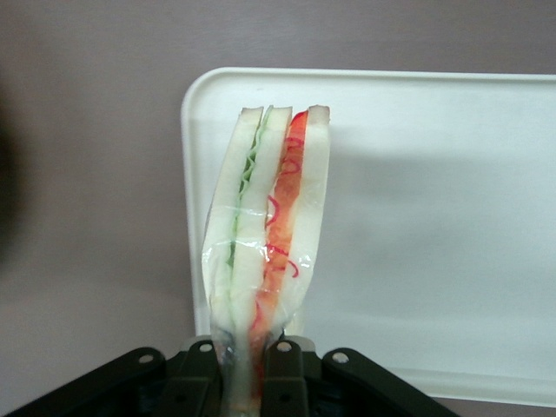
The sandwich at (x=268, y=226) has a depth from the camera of 12.4 cm.
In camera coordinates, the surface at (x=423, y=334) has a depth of 29.2 cm.
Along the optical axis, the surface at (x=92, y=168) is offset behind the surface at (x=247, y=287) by 15.2 cm.
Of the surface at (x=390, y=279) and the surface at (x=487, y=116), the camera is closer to the surface at (x=487, y=116).
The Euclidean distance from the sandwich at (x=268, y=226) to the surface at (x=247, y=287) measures 2.3 cm.
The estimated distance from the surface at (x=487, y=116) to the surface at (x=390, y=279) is 14.0 cm.
